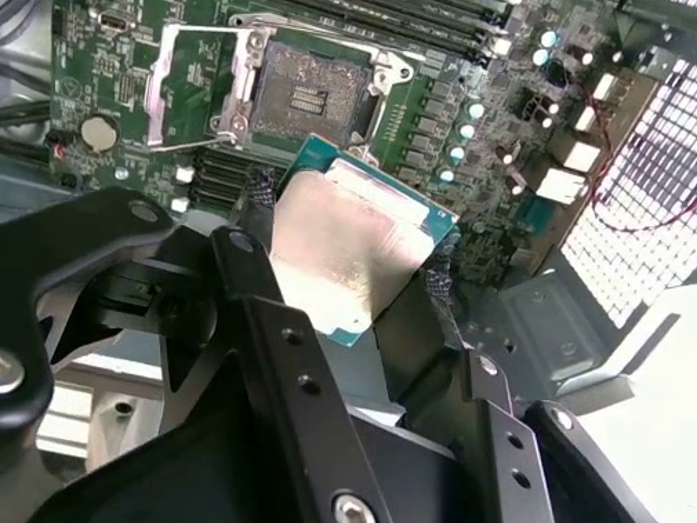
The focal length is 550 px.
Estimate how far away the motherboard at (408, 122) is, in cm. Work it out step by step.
Physical span: about 31.1 cm
Endpoints: (53, 122), (601, 122)
Span in pixels = 601 - 53 = 548 px
Distance = focal length * physical span / span in pixels = 550 * 31.1 / 548 = 31.2 cm
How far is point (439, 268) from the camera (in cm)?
15.4
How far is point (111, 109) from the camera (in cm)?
31.5
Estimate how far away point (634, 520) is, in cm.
8.8
